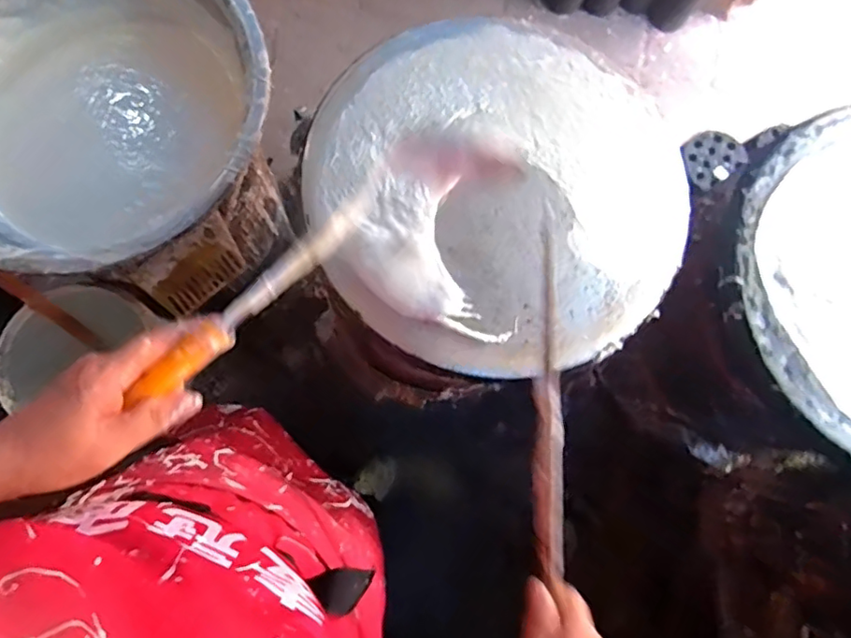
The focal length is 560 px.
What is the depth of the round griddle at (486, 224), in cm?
54.2
